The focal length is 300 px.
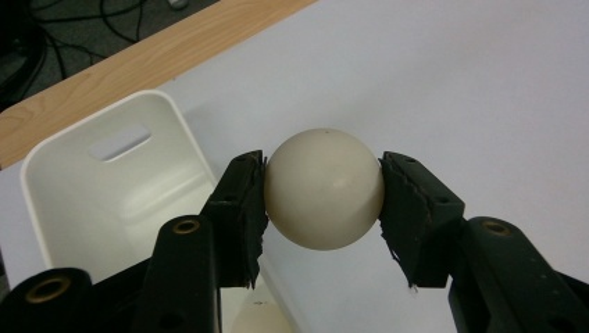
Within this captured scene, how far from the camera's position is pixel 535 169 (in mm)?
252

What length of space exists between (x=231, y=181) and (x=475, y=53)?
1.041 ft

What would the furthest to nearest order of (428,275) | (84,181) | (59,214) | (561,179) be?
(561,179)
(84,181)
(59,214)
(428,275)

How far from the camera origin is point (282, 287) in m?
0.229

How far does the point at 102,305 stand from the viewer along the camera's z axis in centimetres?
6.1

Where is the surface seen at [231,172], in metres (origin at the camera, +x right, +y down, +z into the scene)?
(-0.019, 0.002, 0.090)

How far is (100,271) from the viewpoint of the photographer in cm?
19.6

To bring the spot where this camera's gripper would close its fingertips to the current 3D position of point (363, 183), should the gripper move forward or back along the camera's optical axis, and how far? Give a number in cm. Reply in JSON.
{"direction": "back", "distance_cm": 2.4}

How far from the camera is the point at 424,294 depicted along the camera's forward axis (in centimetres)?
22.1

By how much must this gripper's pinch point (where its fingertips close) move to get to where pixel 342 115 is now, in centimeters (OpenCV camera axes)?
(3.5, -5.5, 17.0)

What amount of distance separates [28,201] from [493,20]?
42.6 cm

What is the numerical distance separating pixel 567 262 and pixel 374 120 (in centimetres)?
18.3

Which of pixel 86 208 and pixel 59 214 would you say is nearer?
pixel 59 214

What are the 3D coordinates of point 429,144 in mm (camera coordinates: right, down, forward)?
(120, -19, 267)

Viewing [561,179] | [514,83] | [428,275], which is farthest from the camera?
[514,83]

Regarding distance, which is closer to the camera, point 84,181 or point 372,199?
point 372,199

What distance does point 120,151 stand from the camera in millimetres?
285

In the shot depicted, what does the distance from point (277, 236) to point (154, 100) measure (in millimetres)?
134

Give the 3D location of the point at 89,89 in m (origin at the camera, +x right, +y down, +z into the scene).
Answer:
(-0.234, -0.089, 0.342)

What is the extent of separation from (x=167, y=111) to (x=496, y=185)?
26.3 centimetres

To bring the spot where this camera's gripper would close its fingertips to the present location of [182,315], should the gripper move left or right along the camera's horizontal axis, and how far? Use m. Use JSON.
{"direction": "left", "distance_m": 0.027}

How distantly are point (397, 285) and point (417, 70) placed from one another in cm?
20.3

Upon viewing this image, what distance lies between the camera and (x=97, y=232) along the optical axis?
0.716 ft

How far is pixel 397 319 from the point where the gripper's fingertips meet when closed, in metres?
0.160

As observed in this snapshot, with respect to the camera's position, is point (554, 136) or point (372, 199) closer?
point (372, 199)

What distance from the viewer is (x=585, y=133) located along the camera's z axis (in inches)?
10.30

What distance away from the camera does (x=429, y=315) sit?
0.216 meters
